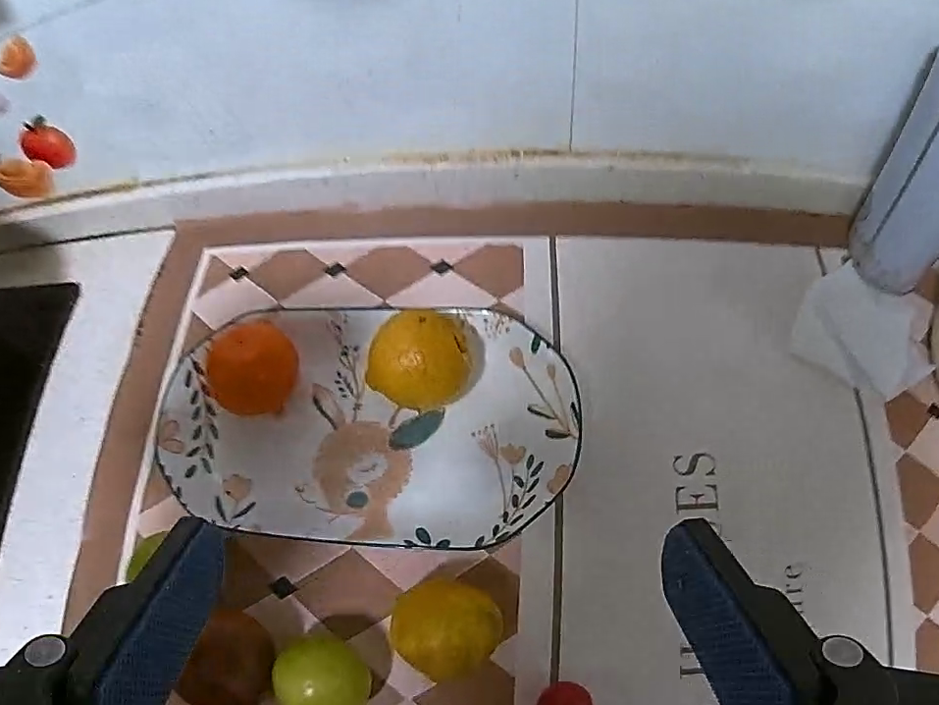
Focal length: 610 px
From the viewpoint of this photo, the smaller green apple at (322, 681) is 272 mm away.
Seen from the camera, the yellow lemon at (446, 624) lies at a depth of 283 mm.
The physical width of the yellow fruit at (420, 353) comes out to 61 mm.
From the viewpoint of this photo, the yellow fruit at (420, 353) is 348 mm away.
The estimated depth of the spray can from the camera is 333 mm.
